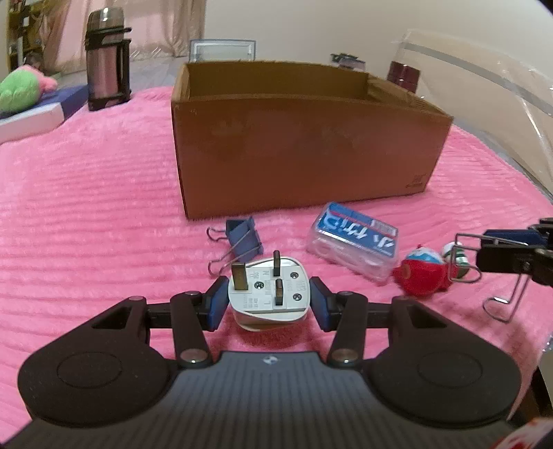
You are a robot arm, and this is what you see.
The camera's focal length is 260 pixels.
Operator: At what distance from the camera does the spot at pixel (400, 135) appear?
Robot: 9.9 in.
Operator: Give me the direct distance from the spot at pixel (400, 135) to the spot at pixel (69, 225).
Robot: 15.1 in.
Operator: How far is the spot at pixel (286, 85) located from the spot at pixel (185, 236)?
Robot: 11.8 in.
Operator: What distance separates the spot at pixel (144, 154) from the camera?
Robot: 13.9 in.
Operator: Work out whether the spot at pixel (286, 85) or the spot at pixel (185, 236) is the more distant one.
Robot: The spot at pixel (286, 85).
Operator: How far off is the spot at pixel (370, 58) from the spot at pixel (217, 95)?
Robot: 57.0 in.
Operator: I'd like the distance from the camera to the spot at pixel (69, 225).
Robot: 8.8 in.
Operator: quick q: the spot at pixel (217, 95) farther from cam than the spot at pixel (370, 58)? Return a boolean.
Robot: False
